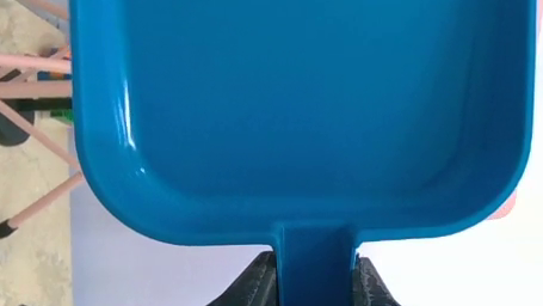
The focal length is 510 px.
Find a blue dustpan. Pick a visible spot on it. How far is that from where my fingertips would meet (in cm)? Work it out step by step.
Where the fingertips would meet: at (314, 258), depth ≈ 14.8 cm
Blue dustpan: at (303, 13), depth ≈ 14.2 cm
Forward = object depth - fingertip depth = 14.2 - 14.8 = -0.6 cm
Right of the fingertips ≈ -0.3 cm
Down from the fingertips ≈ -6.9 cm
Distance = sqrt(forward^2 + right^2 + down^2) = sqrt((-0.6)^2 + (-0.3)^2 + (-6.9)^2) = 6.9 cm
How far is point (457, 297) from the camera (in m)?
0.98
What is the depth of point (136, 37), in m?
0.14
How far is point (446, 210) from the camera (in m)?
0.14
